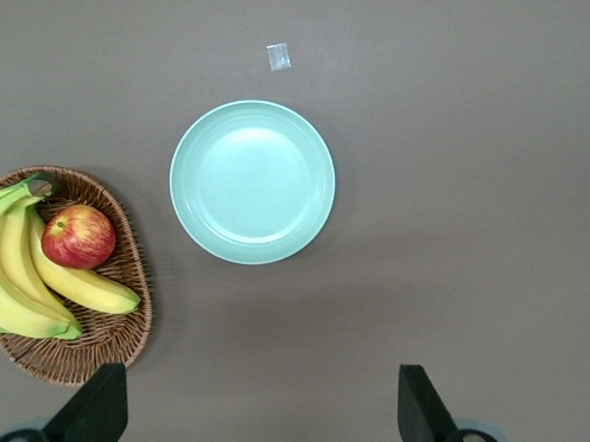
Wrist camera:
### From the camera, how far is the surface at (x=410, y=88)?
Looks like 552 millimetres.

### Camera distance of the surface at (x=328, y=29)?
Roughly 541 millimetres from the viewpoint.

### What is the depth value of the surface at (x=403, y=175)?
About 570 millimetres.

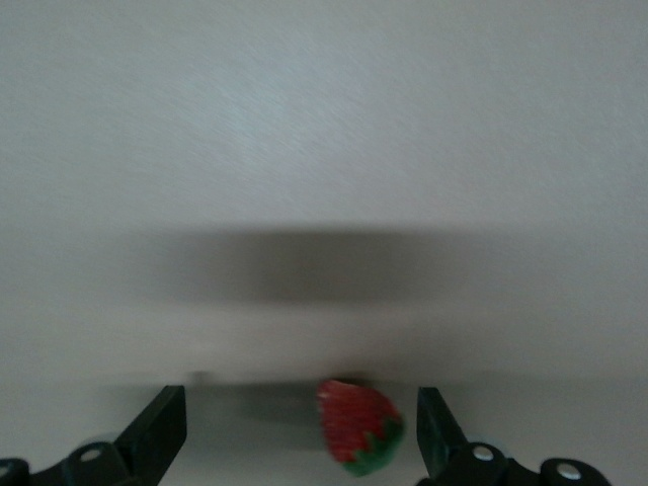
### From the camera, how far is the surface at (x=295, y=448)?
Looks like 164 millimetres.

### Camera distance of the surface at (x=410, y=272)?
Roughly 155 millimetres from the viewpoint.

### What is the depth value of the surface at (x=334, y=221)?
About 151 millimetres.

